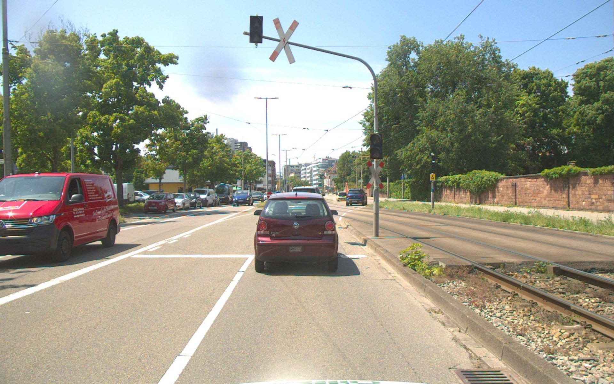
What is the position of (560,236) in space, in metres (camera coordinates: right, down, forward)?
(7.28, 1.34, 15.12)

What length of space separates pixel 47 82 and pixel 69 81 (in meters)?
2.98

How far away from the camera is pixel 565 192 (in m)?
28.3

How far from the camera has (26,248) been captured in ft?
36.2

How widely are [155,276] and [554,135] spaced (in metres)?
80.5

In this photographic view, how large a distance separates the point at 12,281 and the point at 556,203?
28.0 meters

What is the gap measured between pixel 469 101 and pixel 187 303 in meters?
53.0

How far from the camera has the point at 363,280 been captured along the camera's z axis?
29.6ft

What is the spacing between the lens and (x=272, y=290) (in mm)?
8145

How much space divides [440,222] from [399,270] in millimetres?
13578

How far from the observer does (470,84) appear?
5467cm

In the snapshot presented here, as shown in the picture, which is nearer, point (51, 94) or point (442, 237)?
point (442, 237)

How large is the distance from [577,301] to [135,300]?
19.3 ft

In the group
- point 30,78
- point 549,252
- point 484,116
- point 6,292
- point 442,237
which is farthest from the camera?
point 484,116

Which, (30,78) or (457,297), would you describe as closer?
(457,297)

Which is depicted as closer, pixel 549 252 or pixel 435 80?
pixel 549 252

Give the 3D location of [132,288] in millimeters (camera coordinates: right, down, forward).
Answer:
(-2834, 1502, 8166)

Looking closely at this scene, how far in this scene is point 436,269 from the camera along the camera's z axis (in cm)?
862

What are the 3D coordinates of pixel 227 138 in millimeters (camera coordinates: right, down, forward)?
(-12210, -6991, 74382)

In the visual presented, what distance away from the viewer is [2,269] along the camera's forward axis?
1051 centimetres

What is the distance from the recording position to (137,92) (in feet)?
120

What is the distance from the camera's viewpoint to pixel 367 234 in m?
16.6

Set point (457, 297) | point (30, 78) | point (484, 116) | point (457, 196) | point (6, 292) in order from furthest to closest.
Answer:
point (484, 116) → point (457, 196) → point (30, 78) → point (6, 292) → point (457, 297)
